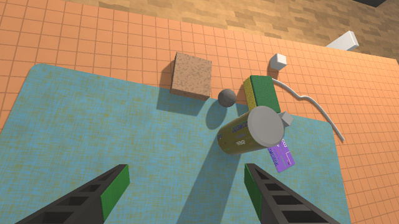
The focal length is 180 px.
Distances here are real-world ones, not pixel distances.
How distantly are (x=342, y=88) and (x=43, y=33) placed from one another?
0.775m

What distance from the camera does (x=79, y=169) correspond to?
0.288 m

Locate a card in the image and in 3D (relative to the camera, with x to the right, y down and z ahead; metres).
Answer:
(281, 156), at (0.186, 0.101, 0.417)

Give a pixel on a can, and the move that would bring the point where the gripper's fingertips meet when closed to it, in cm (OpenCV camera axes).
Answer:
(251, 132), offset (8.5, -0.8, 15.7)

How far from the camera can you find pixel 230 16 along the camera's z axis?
5.354 ft

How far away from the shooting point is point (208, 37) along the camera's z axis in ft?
1.527

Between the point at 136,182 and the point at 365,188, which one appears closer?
the point at 136,182

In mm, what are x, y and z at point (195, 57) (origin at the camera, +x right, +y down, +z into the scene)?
(-9, -118, 398)

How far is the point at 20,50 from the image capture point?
31.8cm

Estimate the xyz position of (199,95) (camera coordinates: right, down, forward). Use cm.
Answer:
(0.1, -3.3, 37.9)

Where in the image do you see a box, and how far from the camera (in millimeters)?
(191, 76), 379 millimeters

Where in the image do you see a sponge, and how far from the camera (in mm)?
(261,93), 412 mm

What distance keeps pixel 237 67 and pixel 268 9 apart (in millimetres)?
1756

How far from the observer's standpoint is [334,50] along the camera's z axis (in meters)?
0.627

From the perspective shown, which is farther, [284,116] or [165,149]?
[284,116]

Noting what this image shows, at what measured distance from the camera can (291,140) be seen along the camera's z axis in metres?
0.442

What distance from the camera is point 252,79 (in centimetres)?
41.7

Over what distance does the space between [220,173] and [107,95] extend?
10.19 inches

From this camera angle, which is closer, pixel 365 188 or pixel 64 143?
pixel 64 143

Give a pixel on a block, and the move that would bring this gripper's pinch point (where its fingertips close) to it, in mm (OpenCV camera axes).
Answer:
(285,118), offset (207, -21, 310)

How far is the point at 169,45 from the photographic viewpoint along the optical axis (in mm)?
419

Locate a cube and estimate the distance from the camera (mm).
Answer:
(278, 61), 476 mm

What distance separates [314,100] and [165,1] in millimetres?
1389
